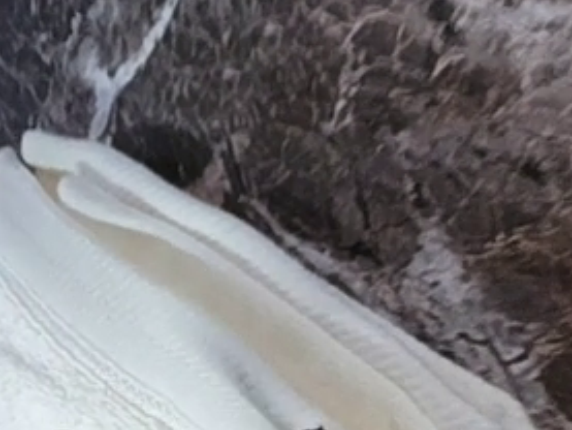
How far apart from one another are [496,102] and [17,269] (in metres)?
0.115

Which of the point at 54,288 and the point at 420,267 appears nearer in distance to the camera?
the point at 420,267

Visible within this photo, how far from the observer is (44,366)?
0.516 ft

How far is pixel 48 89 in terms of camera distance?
0.178m

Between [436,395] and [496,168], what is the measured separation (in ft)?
0.128

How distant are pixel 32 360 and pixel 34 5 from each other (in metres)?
0.098

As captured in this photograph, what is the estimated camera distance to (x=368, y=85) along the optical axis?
130 millimetres

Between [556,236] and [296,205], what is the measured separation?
5.0 centimetres

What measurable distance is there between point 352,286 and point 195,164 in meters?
0.045

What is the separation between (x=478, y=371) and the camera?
11.7 cm

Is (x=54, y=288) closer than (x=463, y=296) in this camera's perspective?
No

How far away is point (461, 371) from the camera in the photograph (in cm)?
11.7

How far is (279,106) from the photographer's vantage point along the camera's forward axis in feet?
0.459

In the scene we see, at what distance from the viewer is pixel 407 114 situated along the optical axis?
0.126m

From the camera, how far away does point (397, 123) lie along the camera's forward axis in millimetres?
127

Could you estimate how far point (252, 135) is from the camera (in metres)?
0.143

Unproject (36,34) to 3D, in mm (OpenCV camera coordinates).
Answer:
(-69, -49, 182)

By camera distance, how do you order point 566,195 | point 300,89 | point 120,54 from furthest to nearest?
point 120,54 → point 300,89 → point 566,195

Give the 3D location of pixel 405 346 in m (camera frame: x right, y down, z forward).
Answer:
(0.021, 0.023, 0.121)

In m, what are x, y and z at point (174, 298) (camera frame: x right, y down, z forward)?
(-0.021, 0.016, 0.133)

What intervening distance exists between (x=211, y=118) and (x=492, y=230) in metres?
0.064

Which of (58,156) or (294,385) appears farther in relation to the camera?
(58,156)

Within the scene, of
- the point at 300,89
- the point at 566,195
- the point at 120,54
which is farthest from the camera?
the point at 120,54
